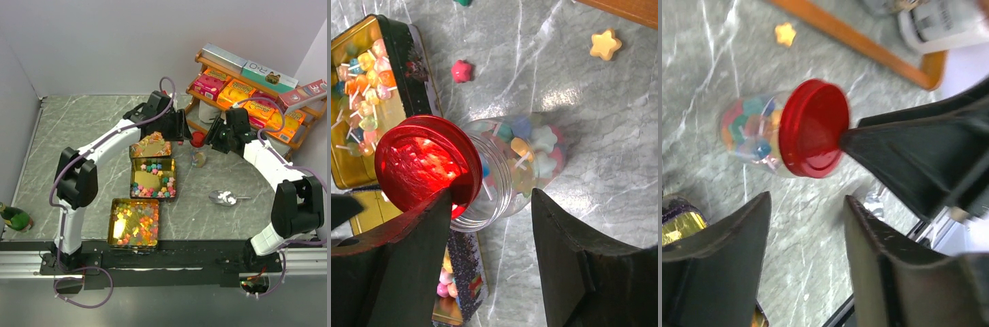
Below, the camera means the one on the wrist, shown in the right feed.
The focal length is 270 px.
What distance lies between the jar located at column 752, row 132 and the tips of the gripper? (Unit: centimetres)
Around 11.0 cm, I'd say.
